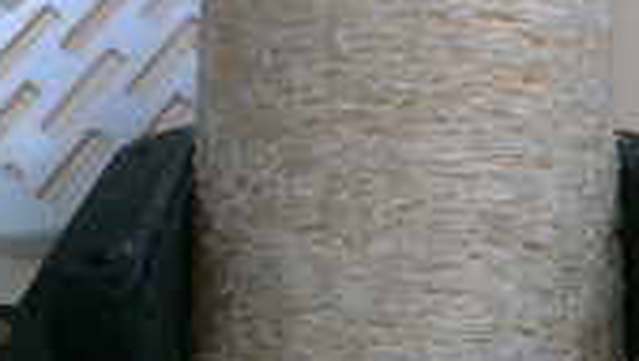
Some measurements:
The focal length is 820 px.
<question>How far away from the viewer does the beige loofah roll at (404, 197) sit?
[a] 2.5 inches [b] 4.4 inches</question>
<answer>[a] 2.5 inches</answer>
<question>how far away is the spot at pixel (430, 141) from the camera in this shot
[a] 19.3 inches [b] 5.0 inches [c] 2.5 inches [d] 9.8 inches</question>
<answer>[c] 2.5 inches</answer>
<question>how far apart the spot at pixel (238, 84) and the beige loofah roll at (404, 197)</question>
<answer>0.7 inches</answer>
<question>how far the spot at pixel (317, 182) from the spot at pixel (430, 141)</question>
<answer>0.4 inches</answer>
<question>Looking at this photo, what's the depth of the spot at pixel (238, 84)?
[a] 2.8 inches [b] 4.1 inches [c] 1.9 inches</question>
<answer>[a] 2.8 inches</answer>
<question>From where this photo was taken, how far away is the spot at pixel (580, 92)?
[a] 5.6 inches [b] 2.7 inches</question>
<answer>[b] 2.7 inches</answer>
